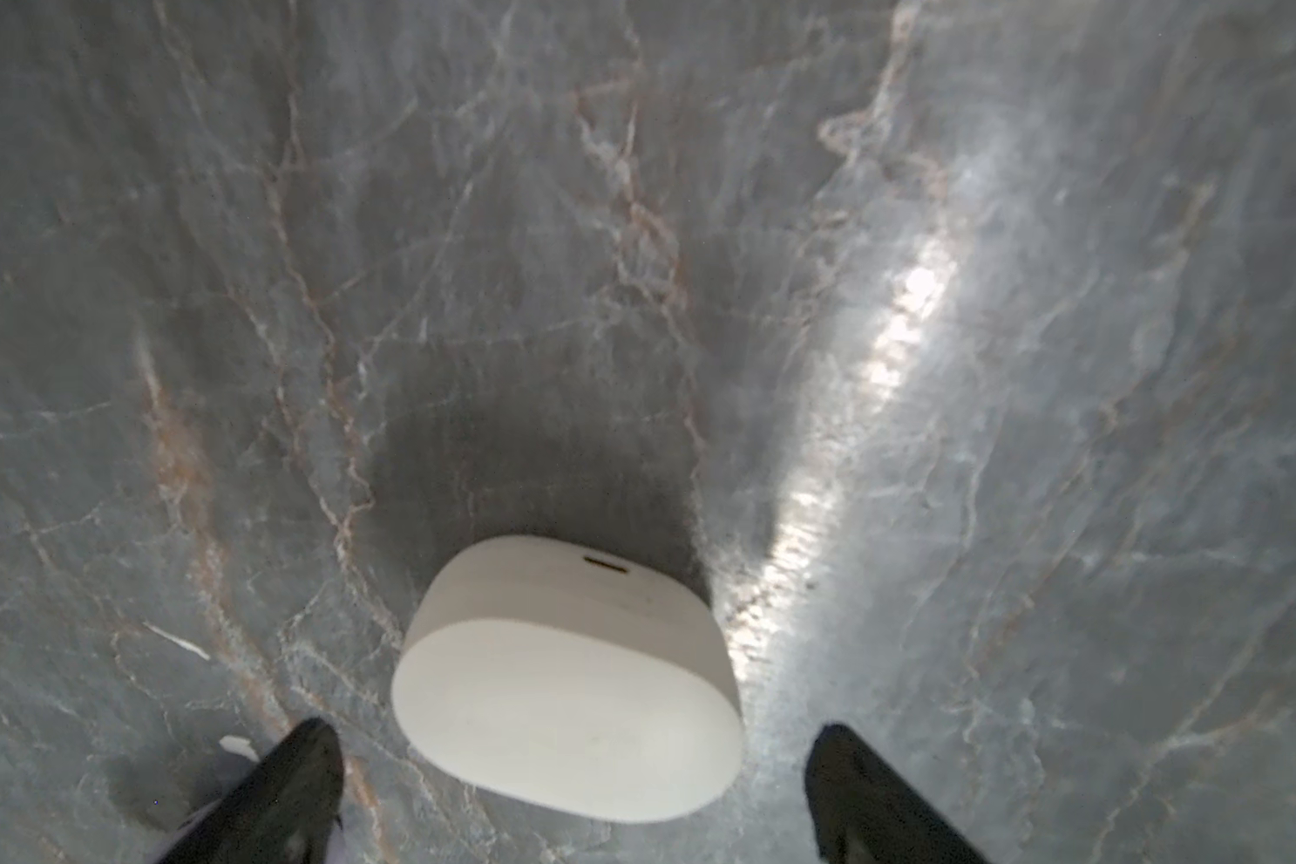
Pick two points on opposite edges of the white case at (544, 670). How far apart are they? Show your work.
Physical span ≈ 5.5 cm
Opposite edges: (407, 630), (743, 729)
Span in pixels = √((743 - 407)² + (729 - 630)²) = 350 px
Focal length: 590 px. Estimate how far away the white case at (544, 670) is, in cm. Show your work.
Depth = focal length × physical span / span in pixels = 590 × 5.5 / 350 = 9.3 cm
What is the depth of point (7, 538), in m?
0.122
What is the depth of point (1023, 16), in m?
0.071
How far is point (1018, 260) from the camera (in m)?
0.082
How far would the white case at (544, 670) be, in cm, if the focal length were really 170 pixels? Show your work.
Depth = focal length × physical span / span in pixels = 170 × 5.5 / 350 = 2.7 cm
